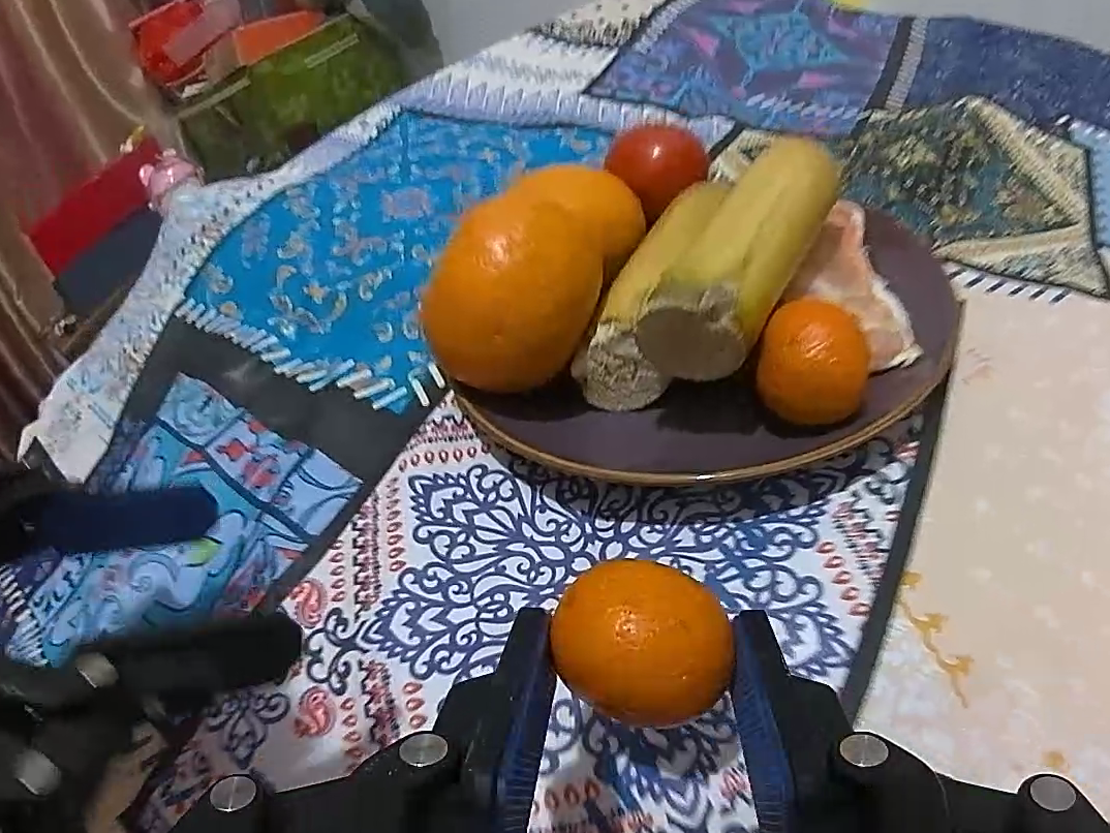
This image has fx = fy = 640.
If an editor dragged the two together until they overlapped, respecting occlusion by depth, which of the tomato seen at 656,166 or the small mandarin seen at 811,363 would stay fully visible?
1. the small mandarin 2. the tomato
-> 1. the small mandarin
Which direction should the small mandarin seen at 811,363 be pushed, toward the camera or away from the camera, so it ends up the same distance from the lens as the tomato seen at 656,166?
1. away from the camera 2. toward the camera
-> 1. away from the camera
